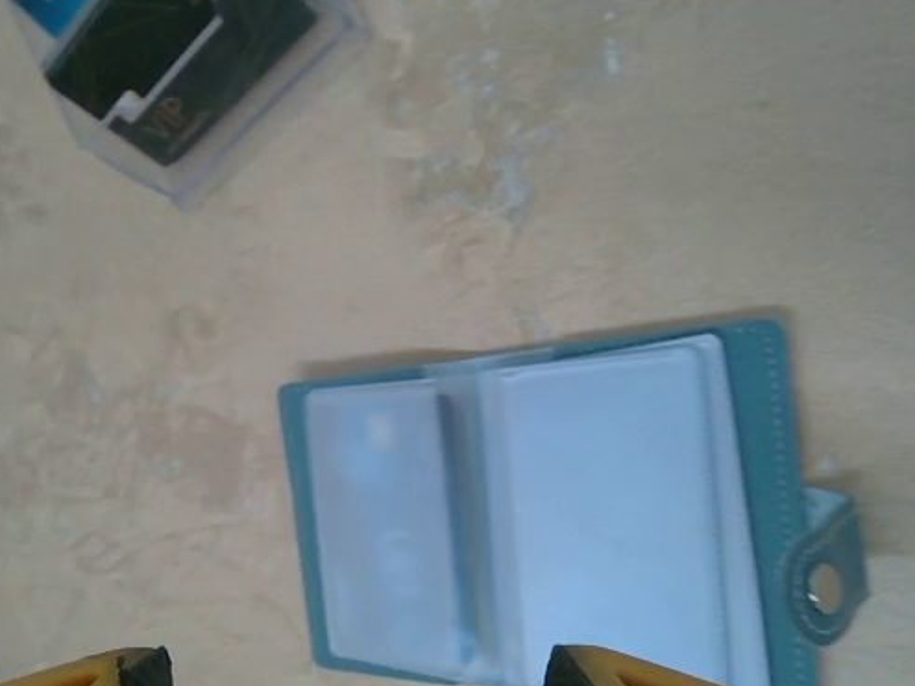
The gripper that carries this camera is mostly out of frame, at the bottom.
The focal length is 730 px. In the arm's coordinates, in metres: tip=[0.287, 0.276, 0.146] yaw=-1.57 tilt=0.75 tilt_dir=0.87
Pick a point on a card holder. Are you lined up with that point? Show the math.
Card holder: pixel (601, 492)
Where the gripper would land if lowered vertically: (629, 540)
Offset right in the image ~ -0.007 m
Offset up in the image ~ 0.012 m
Image right, in the arm's axes = (cos(yaw), sin(yaw)) = (cos(-1.57), sin(-1.57)) = (0.001, -1.000)
Image up, in the arm's axes = (-sin(yaw), cos(yaw)) = (1.000, 0.001)
Move = offset right * image right + offset up * image up = -0.007 * (0.001, -1.000) + 0.012 * (1.000, 0.001) = (0.012, 0.007) m
Goal = tip + move = (0.287, 0.276) + (0.012, 0.007) = (0.299, 0.283) m
Distance to move = sqrt(0.012**2 + 0.007**2) = 0.014 m
Lined up (within 0.02 m)? 0.014 < 0.02, so yes
